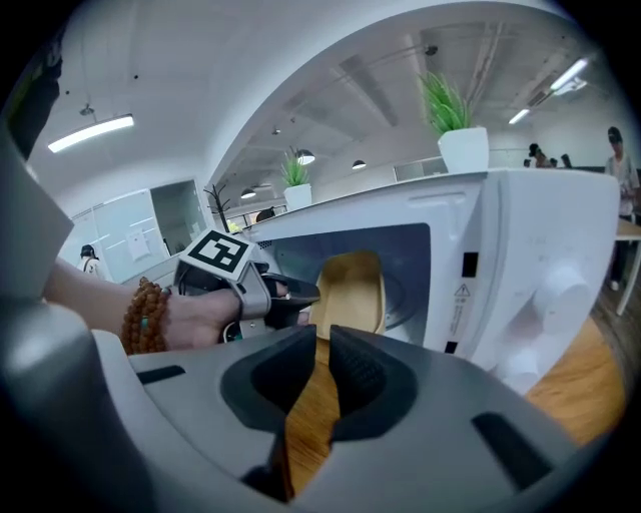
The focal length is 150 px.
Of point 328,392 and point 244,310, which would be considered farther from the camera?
point 328,392

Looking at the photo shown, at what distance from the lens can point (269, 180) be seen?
5213 mm

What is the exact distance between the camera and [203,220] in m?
2.479

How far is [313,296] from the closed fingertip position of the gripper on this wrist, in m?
0.115

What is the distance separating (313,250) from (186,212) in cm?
392.9

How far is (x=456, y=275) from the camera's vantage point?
9.9 centimetres

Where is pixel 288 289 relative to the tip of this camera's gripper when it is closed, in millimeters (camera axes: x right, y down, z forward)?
(-38, -5, 87)

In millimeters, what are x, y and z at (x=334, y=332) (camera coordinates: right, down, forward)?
(8, 55, 98)

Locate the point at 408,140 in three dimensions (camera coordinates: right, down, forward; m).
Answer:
(2.881, -3.803, 3.961)

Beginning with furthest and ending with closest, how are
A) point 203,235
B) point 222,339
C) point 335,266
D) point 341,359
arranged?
1. point 335,266
2. point 203,235
3. point 222,339
4. point 341,359

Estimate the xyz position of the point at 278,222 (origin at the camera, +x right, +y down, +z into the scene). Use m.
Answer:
(-0.064, -0.045, 0.213)

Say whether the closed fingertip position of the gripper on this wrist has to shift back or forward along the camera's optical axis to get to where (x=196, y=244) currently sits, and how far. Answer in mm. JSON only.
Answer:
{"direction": "forward", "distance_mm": 23}

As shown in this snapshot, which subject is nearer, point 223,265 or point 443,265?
point 443,265

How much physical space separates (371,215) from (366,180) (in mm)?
6274

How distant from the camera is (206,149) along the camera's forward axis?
1.979m

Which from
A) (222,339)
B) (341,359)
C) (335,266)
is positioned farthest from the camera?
(335,266)

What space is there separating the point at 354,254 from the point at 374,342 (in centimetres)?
21.0

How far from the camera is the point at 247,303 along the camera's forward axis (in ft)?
0.420

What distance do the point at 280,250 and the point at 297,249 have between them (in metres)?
0.060

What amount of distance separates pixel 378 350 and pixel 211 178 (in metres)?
3.279

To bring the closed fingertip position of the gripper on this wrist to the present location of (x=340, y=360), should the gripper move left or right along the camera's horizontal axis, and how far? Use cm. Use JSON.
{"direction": "right", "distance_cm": 1.9}

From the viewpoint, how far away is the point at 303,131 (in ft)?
11.025

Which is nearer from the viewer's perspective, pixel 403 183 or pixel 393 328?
pixel 403 183

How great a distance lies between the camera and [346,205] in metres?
0.139

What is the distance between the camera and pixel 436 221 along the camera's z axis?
97 millimetres

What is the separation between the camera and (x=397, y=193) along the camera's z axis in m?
0.107

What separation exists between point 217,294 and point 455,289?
8.55 inches
